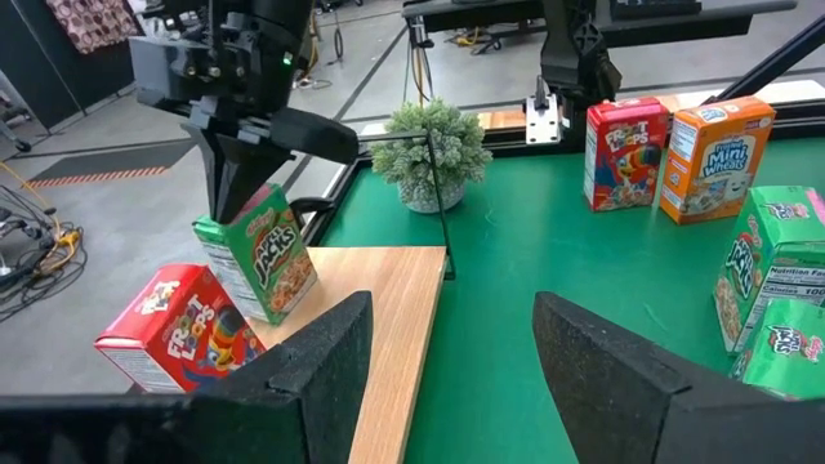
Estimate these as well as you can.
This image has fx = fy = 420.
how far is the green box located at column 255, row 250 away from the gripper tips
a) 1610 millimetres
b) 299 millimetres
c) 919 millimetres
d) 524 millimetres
b
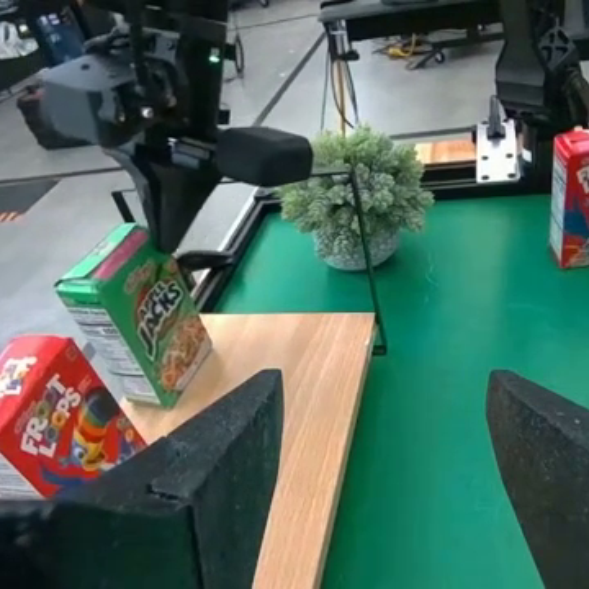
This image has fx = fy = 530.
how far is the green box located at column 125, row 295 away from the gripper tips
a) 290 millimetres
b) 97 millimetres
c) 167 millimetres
a
